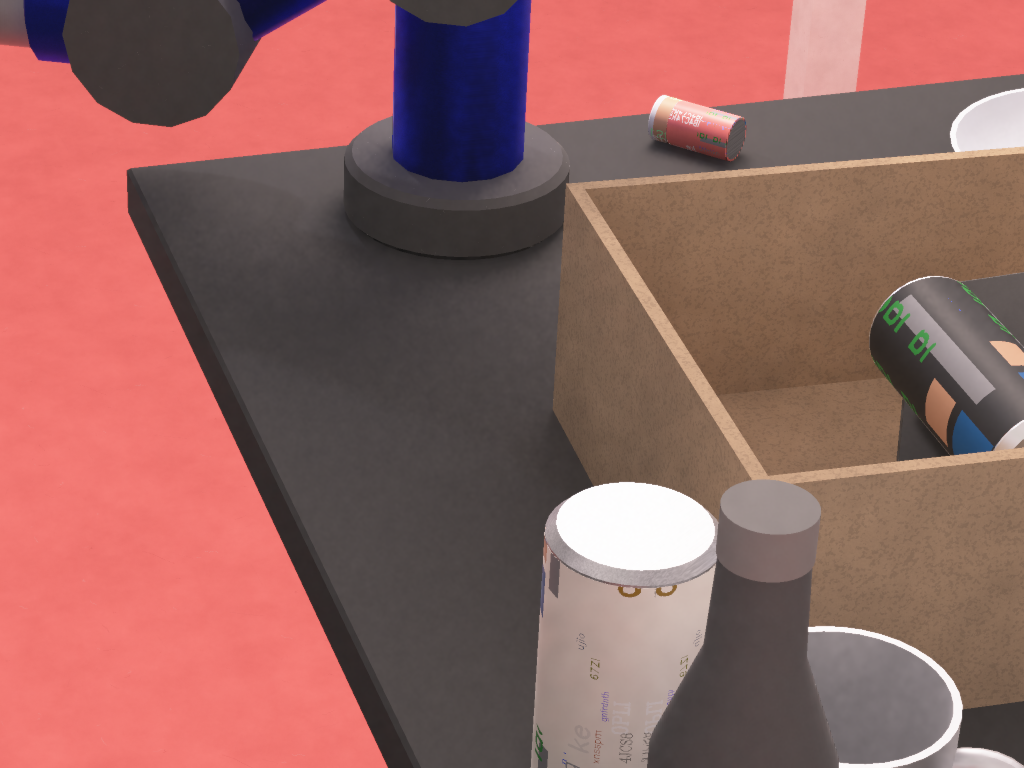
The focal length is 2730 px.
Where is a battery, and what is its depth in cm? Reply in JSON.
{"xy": [697, 128], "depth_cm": 153.7}
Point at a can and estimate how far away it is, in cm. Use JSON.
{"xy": [617, 620], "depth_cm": 97.9}
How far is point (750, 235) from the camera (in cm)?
127.4
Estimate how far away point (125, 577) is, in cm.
251.5
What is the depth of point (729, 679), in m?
0.827
